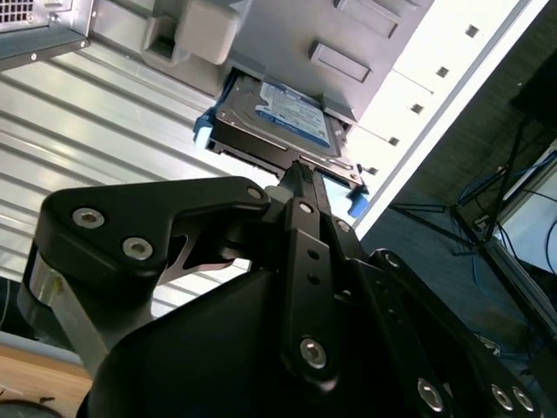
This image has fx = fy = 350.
camera to the disk located at [287, 118] distance pls
Give it in centimeters. Just the number.
=> 25.1
between the surface at [460, 338] and the surface at [394, 238] which is further from camera
=> surface at [394, 238]
Is the separation between the surface at [555, 243] and the camera under 70cm? Return a boolean.
=> False
depth from camera for the surface at [44, 352]
Give it in centimeters. Just the number.
=> 86.3
